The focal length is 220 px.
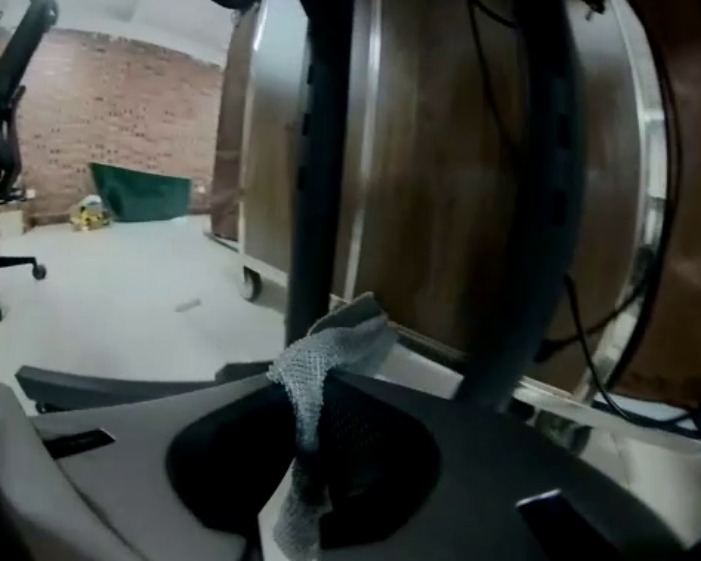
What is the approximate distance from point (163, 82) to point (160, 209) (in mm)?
2072

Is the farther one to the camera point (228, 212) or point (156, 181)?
point (156, 181)

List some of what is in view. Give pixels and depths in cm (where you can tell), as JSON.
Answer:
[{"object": "grey mesh cloth", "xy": [321, 358]}, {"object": "post", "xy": [321, 145], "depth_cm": 17.5}]

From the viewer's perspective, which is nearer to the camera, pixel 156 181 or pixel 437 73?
pixel 437 73

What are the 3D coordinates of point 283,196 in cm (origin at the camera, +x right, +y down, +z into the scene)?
(-13.8, -17.5, 42.6)

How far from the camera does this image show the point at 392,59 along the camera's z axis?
0.23 meters

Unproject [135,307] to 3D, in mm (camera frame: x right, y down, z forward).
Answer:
(-656, 105, 502)

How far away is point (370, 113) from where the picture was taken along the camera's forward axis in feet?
0.92

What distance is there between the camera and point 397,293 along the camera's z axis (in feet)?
1.09

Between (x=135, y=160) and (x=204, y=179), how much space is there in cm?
118.9

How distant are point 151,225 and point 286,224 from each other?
7.961 ft

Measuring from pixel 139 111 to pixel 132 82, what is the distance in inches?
18.67

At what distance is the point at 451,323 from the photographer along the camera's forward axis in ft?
0.97

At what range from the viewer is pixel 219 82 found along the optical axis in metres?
2.49

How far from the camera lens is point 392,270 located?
1.070ft

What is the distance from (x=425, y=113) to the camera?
0.24 meters

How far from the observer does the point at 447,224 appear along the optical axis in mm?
269

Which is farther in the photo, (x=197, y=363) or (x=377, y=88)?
(x=197, y=363)
